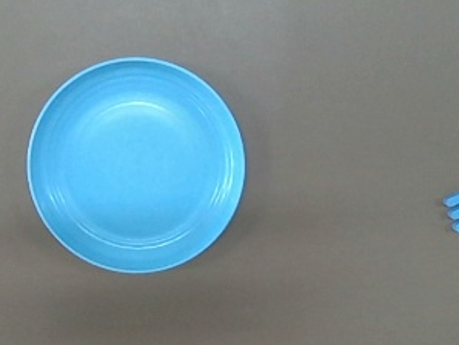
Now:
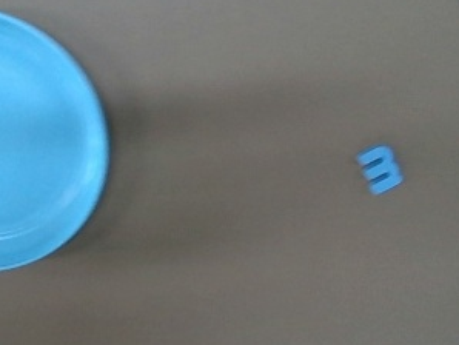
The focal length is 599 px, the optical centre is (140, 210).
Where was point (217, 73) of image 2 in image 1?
[334, 124]
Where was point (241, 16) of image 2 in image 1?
[356, 81]
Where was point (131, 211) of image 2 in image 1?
[253, 234]
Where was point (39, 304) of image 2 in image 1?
[165, 309]
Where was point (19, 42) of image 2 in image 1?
[181, 89]
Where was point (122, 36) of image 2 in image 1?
[261, 90]
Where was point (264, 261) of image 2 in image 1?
[360, 285]
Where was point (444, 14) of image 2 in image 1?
out of view
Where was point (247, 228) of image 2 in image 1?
[348, 255]
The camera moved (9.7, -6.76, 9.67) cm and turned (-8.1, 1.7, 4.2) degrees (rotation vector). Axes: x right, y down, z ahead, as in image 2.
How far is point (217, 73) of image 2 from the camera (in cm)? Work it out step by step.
Match in image 1: (334, 124)
Lens distortion: small
Corrected for the turn = (334, 124) rotated by (8.1, -1.7, -4.2) degrees = (310, 23)
Parallax in x = 310 - 217 = 93 px
Pixels from centre = 310 - 140 = 170 px
Depth = (focal length * move right - pixels from centre * move ahead) / parallax = (599 * 9.7 - 170 * 9.67) / 93 = (5810.3 - 1643.9) / 93 = 4166.4 / 93 = 44.8 cm
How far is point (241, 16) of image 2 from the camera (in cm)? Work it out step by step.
Match in image 1: (356, 81)
Lens distortion: small
Corrected for the turn = (356, 81) rotated by (8.1, -1.7, -4.2) degrees = (332, -25)
Parallax in x = 332 - 241 = 91 px
Pixels from centre = 332 - 140 = 192 px
Depth = (focal length * move right - pixels from centre * move ahead) / parallax = (599 * 9.7 - 192 * 9.67) / 91 = (5810.3 - 1856.64) / 91 = 3953.66 / 91 = 43.4 cm
